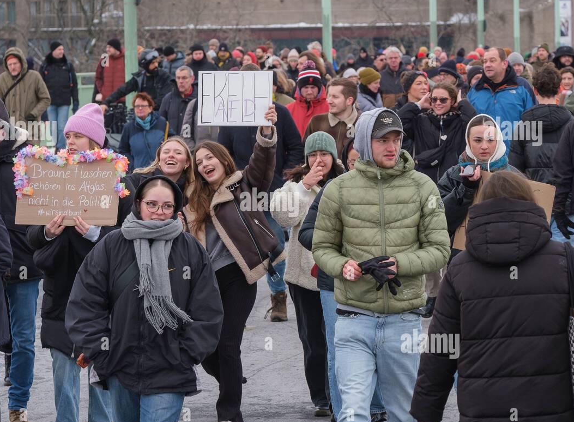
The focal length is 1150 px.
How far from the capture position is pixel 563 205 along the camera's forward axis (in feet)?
31.2

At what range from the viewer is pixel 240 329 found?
7.52 meters

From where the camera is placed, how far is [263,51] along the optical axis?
2364 centimetres

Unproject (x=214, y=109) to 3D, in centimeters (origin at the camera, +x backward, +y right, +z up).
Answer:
(-924, -58, 82)

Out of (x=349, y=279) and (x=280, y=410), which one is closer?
(x=349, y=279)

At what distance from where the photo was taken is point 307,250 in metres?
7.46

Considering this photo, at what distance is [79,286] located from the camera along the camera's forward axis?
566cm

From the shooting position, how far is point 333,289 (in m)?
6.95

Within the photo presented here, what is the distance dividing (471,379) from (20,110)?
1249 centimetres

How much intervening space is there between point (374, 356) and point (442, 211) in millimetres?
837

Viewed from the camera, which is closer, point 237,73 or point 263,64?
point 237,73

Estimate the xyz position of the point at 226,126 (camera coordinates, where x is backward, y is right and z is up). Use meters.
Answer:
(-10.78, -0.57, 0.79)

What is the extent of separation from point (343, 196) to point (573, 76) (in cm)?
988

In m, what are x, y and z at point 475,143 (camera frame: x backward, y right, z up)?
(-7.20, 1.17, 0.42)

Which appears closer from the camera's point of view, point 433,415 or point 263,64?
point 433,415

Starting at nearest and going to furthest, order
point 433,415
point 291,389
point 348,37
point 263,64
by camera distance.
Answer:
point 433,415 < point 291,389 < point 263,64 < point 348,37

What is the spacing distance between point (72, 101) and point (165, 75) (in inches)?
242

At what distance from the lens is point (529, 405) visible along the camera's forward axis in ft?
15.9

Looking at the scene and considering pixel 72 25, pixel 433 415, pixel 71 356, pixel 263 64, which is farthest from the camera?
pixel 72 25

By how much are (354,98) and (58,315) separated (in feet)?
11.9

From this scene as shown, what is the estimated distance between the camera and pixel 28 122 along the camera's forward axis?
51.8ft

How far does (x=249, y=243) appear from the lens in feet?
24.7

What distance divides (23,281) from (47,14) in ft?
139
